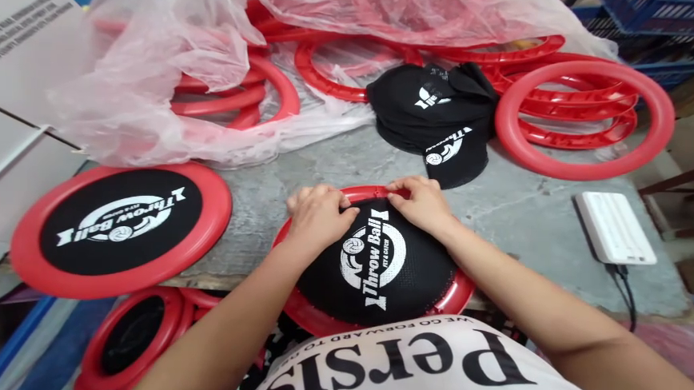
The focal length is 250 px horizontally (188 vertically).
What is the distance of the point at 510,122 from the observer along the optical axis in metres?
0.44

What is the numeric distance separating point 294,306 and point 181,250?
201 mm

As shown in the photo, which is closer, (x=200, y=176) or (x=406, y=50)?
(x=200, y=176)

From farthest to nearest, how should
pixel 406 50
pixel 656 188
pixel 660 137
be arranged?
1. pixel 656 188
2. pixel 406 50
3. pixel 660 137

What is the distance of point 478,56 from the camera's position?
53.4 centimetres

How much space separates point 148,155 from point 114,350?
773mm

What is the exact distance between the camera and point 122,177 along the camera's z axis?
18.07 inches

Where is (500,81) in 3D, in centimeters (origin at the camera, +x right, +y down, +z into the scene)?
(31.3, -30.4, 48.8)

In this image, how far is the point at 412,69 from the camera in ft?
1.85

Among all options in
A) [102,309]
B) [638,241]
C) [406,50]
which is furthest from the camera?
[102,309]

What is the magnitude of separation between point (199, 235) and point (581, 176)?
65.7cm

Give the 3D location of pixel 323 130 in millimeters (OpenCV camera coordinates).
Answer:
(-41, -158, 477)

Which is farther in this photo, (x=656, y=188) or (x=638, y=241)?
(x=656, y=188)

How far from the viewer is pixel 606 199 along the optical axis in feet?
1.21

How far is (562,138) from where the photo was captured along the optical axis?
456mm

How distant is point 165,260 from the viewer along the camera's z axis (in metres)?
0.39

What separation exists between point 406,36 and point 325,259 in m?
0.60

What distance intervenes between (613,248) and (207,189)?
63.1 cm

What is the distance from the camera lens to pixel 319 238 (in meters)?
0.31

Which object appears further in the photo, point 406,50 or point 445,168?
point 406,50

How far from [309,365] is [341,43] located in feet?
2.58

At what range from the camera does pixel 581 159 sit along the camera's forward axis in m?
0.44

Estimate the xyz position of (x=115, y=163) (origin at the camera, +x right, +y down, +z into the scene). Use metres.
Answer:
(-0.374, -0.066, 0.449)
